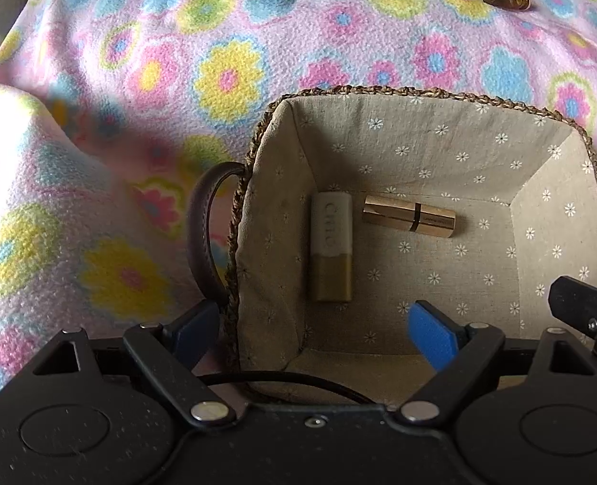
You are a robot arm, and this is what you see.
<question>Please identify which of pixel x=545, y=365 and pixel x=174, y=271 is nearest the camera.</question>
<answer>Pixel x=545, y=365.</answer>
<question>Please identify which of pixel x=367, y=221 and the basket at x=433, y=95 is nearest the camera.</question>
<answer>The basket at x=433, y=95.</answer>
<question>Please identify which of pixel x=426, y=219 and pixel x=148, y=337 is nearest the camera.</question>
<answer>Pixel x=148, y=337.</answer>
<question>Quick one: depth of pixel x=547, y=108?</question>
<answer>208 mm.</answer>
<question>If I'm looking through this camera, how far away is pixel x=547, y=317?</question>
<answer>211 mm.</answer>
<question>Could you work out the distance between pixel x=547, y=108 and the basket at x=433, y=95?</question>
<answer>103 mm.</answer>
